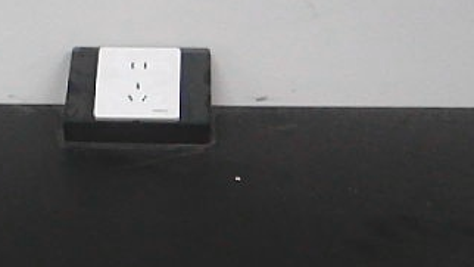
### Measure the width of the wall socket at (x=136, y=77) from the image. No need to be exact.
9 cm

